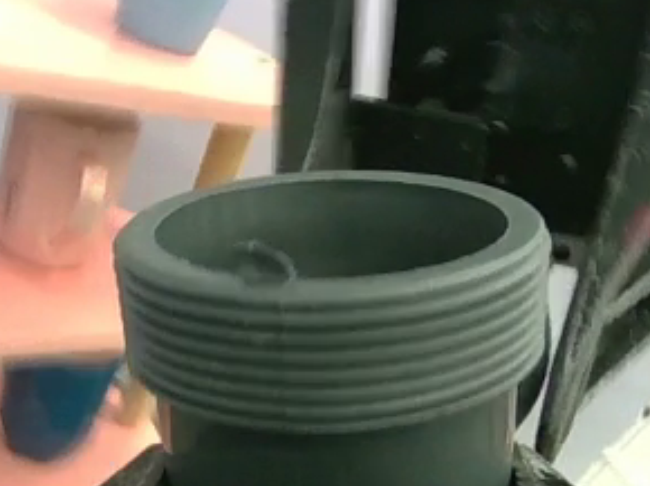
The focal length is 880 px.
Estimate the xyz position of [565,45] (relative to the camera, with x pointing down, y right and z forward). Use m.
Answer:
(-0.051, 0.063, 0.235)

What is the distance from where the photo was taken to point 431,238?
0.132 meters

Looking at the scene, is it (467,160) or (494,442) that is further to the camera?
(467,160)

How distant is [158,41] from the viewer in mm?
569

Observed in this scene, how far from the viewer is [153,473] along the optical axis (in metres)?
0.124

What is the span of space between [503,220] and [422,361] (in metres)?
0.027

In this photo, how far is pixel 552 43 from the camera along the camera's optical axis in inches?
9.30

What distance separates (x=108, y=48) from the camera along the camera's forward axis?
0.535 metres

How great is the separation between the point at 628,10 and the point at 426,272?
15.6 centimetres

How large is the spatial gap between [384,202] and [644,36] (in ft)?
0.395

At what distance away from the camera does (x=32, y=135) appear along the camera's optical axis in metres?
0.562

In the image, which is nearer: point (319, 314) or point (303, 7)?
point (319, 314)

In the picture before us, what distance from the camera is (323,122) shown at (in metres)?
0.248

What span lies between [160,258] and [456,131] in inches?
6.32

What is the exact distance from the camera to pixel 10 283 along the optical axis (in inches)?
22.90

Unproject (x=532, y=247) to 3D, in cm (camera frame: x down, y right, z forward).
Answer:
(0.1, 2.5, 10.5)

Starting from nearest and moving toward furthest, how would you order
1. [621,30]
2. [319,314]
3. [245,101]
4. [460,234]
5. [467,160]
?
[319,314] → [460,234] → [621,30] → [467,160] → [245,101]

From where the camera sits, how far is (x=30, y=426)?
66.3cm

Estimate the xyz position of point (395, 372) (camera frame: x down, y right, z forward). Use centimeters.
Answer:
(1.5, 0.8, 9.7)

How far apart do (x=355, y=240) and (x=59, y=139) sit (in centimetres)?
45.4

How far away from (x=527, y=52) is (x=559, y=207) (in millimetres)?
42

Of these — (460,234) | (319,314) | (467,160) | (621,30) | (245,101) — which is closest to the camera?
(319,314)
